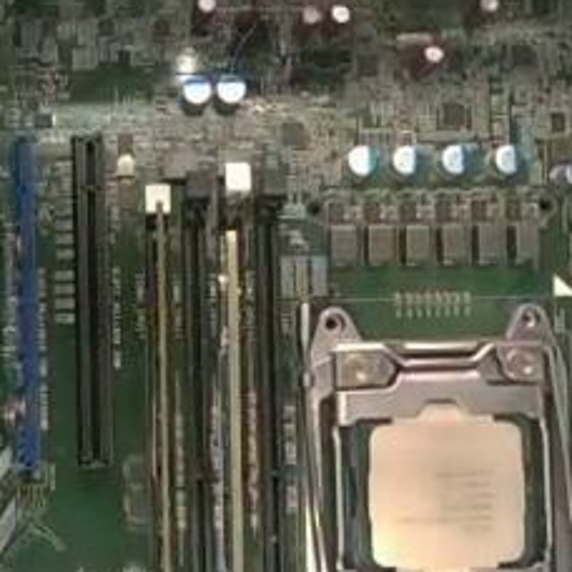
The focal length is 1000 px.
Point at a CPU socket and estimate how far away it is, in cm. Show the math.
Pixel: (440, 510)
Opposite edges: (305, 495), (570, 479)
Size in the image = sqrt((570 - 305)^2 + (495 - 479)^2) = 265 px
Real size ≈ 7.5 cm
Distance = focal length * real size / size in the image = 1000 * 7.5 / 265 = 28.3 cm
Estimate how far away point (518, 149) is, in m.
0.283
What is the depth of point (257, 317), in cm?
27.4
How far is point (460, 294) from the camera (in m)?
0.280
